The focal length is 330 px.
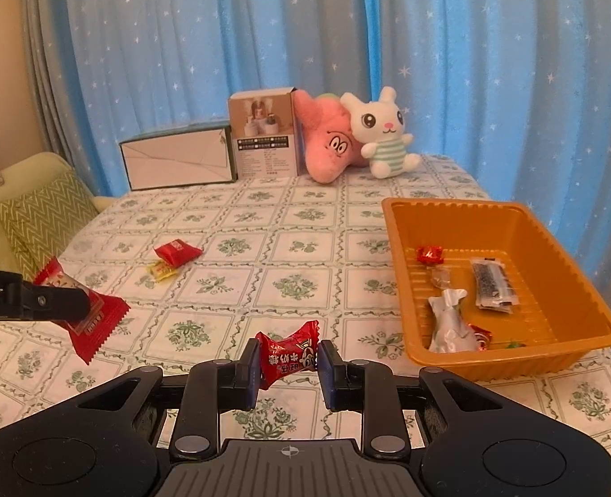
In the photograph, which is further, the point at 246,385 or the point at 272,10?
the point at 272,10

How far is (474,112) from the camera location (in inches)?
30.48

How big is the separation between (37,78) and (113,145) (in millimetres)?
631

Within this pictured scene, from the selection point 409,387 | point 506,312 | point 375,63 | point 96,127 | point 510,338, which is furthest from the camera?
point 96,127

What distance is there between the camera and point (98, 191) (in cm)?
139.1

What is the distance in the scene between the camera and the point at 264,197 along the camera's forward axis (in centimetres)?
62.0

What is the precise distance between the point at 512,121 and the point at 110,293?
3.229 feet

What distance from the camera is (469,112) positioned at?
0.781 m

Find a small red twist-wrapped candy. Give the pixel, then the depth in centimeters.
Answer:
[287,353], 13.5 centimeters

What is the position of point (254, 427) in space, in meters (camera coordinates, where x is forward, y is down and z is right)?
(0.240, 0.143, -0.040)

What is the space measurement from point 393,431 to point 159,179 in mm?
775

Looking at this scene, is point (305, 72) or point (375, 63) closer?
point (375, 63)

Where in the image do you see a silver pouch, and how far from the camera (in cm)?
(448, 321), 29.1 cm

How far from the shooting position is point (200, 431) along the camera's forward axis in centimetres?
5.9

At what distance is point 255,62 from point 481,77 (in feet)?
2.126

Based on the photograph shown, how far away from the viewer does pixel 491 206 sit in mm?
411

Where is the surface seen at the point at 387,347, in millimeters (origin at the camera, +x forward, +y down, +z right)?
(305, 93, 79)

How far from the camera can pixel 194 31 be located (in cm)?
86.2

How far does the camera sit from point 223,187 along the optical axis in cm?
68.5
